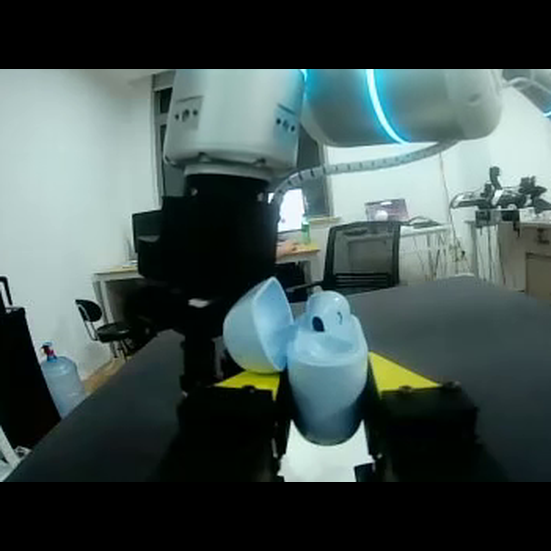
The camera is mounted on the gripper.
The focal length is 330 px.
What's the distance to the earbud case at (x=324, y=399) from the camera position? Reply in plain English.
It's 0.10 metres away.
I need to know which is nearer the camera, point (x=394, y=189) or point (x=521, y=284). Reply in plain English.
The closer one is point (x=521, y=284).
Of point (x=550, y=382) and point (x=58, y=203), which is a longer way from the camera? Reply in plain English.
Point (x=58, y=203) is farther.
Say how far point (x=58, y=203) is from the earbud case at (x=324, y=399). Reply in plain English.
roughly 2.41 metres
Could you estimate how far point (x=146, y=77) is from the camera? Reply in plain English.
Estimated at 2.69 metres.
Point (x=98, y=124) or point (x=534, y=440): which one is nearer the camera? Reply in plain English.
It's point (x=534, y=440).
